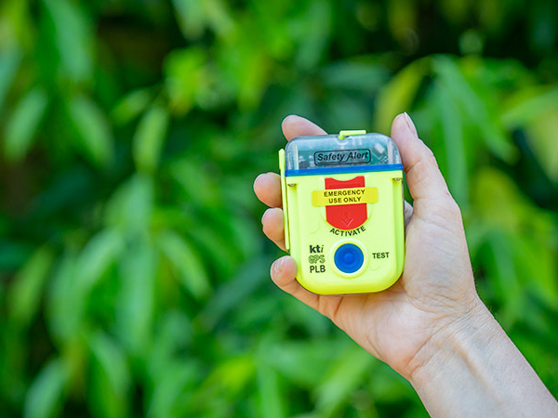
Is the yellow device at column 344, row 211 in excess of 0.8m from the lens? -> nope
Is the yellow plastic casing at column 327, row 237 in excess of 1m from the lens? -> nope
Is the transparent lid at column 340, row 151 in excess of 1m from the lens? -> nope
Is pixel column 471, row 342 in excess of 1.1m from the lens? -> nope
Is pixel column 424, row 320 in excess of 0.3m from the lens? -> yep
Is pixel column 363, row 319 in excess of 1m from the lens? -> nope
